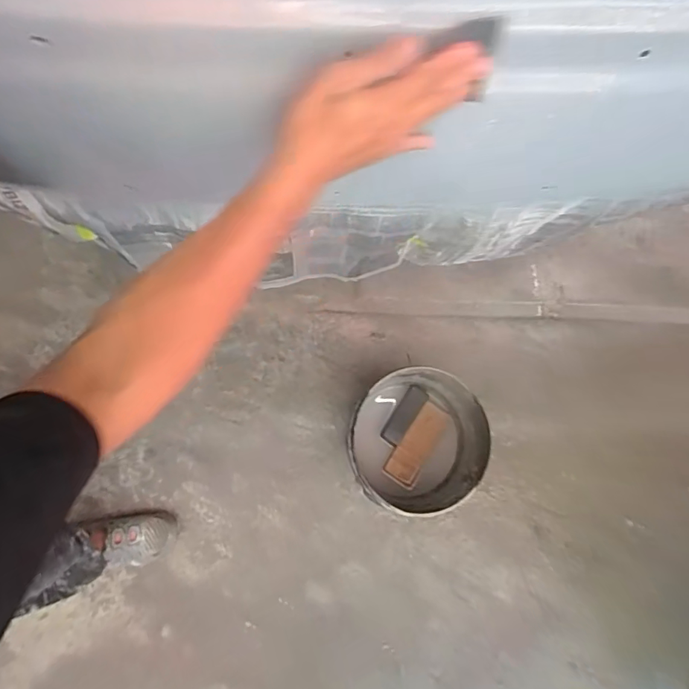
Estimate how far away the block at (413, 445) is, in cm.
121.4
